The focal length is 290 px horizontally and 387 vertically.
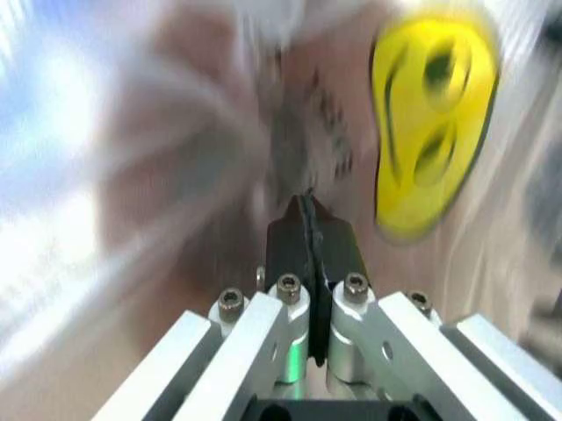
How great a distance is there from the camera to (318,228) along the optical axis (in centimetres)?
11.9
